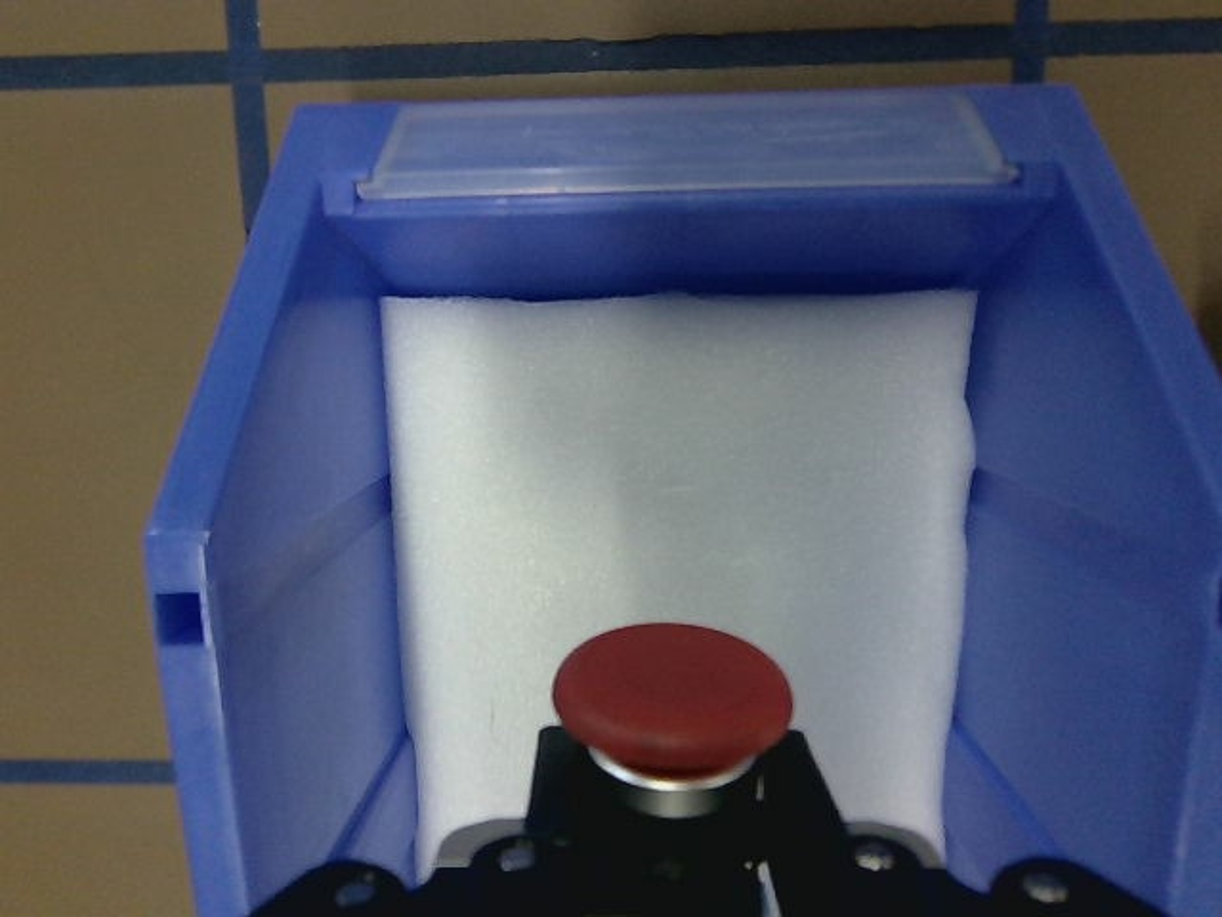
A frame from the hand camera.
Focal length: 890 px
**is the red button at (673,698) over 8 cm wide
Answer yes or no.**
No

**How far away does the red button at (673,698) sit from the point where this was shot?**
13.8 cm

